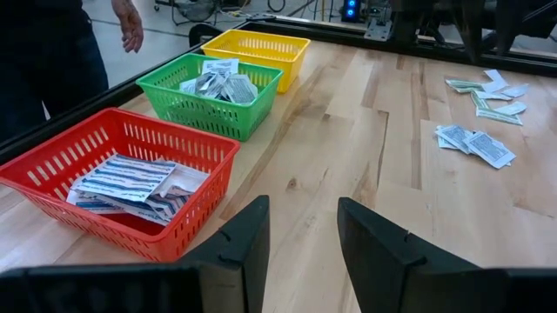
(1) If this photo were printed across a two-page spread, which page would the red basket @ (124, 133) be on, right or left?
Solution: left
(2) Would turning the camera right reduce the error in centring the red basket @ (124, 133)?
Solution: no
